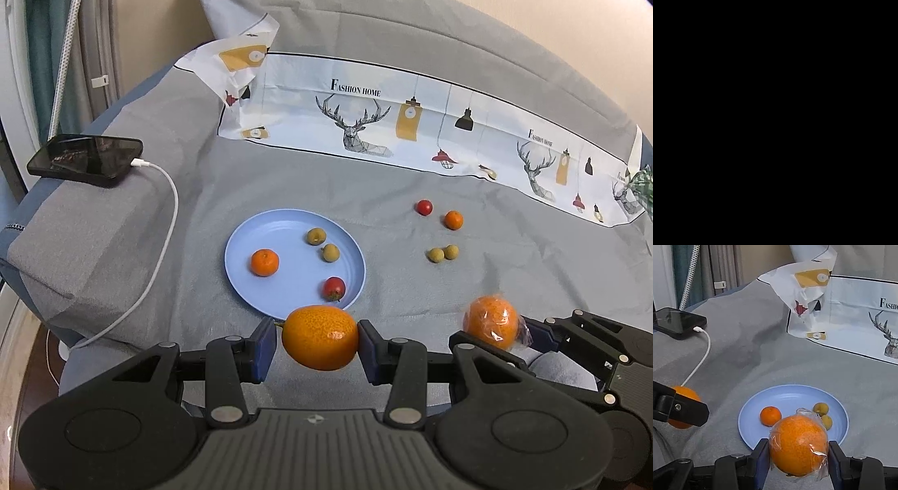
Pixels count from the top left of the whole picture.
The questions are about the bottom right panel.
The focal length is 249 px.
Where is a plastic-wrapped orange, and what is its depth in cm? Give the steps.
Pixel: (798, 445)
Opposite edges: (795, 414), (802, 477)
Size in the image = √((802 − 795)² + (477 − 414)²) = 63 px
Physical size ≈ 3.3 cm
Depth = focal length × physical size / size in the image = 249 × 3.3 / 63 = 13.0 cm
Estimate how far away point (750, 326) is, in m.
0.53
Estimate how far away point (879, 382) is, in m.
0.55
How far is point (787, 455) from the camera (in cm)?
12.0
